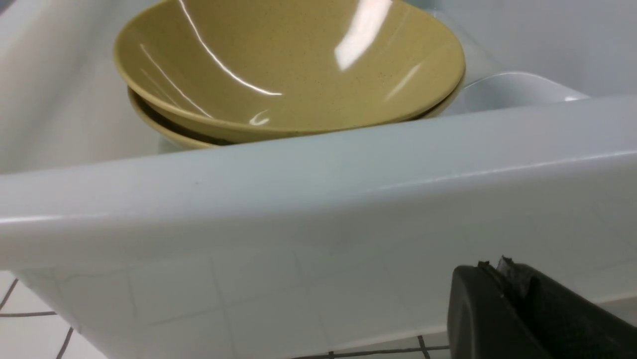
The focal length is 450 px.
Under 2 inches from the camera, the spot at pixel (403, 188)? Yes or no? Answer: No.
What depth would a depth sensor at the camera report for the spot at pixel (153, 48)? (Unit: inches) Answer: 12.4 inches.
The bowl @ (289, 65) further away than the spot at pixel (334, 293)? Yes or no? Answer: Yes.
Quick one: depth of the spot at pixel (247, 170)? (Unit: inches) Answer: 4.9 inches.
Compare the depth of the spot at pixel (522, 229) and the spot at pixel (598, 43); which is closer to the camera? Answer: The spot at pixel (522, 229).
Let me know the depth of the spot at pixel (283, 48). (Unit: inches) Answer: 15.4 inches.
